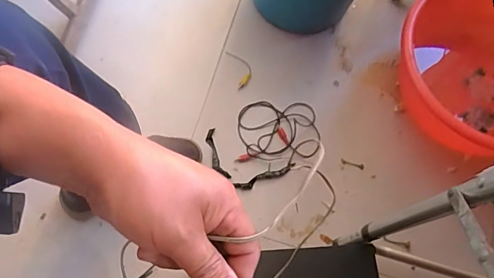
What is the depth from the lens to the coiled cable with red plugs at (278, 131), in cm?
80.7
